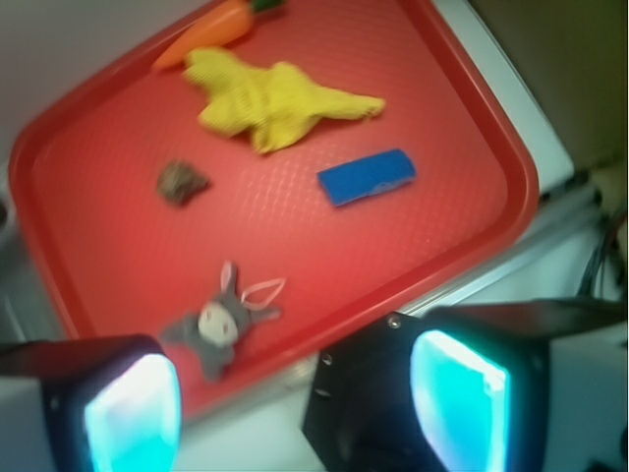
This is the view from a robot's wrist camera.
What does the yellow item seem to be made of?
It seems to be made of soft fabric.
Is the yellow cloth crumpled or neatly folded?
Crumpled
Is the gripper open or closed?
Open
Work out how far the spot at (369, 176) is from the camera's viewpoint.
25.0 cm
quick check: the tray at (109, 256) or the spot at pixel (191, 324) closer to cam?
the spot at pixel (191, 324)
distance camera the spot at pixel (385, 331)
24.9 cm
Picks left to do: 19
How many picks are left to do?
There are 19 picks left to do.
